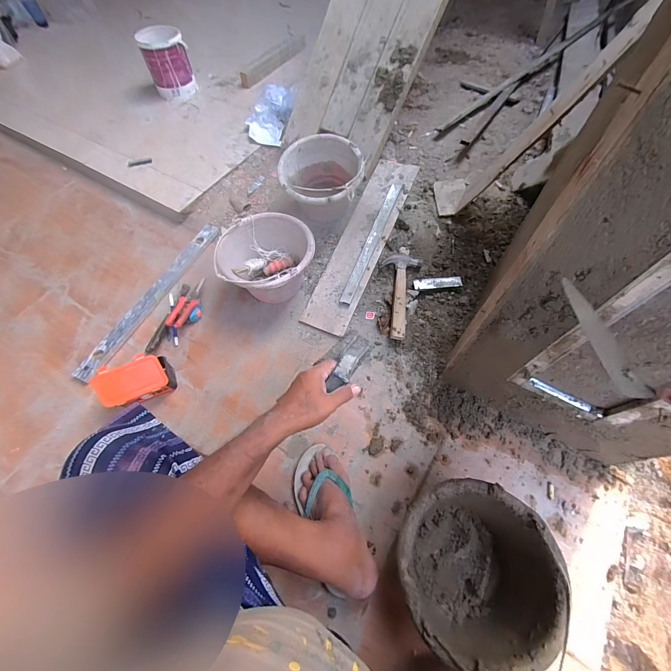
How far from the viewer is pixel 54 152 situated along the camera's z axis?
1173 mm

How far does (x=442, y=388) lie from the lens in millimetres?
758

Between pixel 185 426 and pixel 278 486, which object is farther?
pixel 185 426

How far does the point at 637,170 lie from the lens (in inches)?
11.07

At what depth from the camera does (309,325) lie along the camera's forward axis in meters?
0.857

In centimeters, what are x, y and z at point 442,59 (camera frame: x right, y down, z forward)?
(50.6, -130.3, 143.7)

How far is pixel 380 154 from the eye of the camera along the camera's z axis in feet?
3.378

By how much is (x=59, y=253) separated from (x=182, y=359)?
0.626 meters

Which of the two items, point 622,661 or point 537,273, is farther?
point 622,661

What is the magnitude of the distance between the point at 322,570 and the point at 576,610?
0.509 meters

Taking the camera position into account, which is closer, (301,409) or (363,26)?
(301,409)

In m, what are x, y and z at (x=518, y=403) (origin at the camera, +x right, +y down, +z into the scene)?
(0.410, 0.153, 0.674)

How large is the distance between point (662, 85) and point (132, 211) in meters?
1.277

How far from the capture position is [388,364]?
80.0cm

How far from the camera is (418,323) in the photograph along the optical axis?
833 millimetres

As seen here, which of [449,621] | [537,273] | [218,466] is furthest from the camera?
[449,621]

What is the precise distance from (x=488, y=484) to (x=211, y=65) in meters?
2.129

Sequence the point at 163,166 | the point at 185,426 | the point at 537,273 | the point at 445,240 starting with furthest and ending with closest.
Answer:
the point at 163,166
the point at 445,240
the point at 185,426
the point at 537,273

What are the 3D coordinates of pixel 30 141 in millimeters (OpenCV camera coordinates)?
(-1201, -761, 1201)

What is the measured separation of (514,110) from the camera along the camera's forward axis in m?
1.221

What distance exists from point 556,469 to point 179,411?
90.3 cm

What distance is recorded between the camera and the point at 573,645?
1.805 feet

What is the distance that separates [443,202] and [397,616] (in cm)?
105.1
